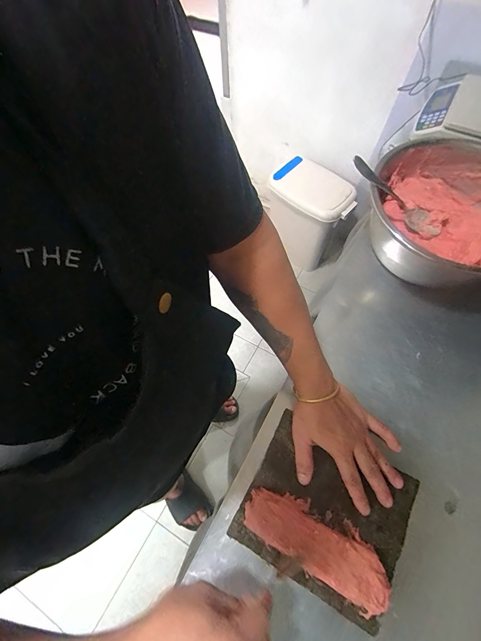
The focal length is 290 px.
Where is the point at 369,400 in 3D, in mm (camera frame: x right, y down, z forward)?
(202, 125, 450)

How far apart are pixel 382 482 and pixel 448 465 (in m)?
0.107

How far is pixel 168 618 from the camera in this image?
23.9 centimetres

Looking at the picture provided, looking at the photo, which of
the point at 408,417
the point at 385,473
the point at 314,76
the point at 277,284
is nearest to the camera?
the point at 277,284

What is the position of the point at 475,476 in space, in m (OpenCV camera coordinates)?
(0.331, 0.220, 0.404)

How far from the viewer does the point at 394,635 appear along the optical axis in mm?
339

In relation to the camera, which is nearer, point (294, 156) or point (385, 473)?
point (385, 473)

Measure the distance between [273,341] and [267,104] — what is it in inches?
52.48

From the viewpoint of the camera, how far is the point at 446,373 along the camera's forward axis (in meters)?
0.463

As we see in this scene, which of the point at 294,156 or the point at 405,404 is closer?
the point at 405,404

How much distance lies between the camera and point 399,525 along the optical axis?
0.384m

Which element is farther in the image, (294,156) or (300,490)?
(294,156)

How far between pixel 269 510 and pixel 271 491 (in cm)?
2.3

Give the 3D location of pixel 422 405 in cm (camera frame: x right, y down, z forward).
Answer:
(28.1, 13.2, 44.4)

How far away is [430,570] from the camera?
0.369m

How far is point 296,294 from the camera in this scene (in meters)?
0.362

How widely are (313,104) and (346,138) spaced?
21.0cm

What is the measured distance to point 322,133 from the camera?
124.8 centimetres

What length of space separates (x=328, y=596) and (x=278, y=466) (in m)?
0.154

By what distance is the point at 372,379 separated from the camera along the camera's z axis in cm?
46.6

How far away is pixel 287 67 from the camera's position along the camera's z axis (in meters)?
1.152

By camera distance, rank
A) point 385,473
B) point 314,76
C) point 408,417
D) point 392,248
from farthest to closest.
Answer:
point 314,76 > point 392,248 > point 408,417 > point 385,473

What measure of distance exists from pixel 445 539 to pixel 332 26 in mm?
1434
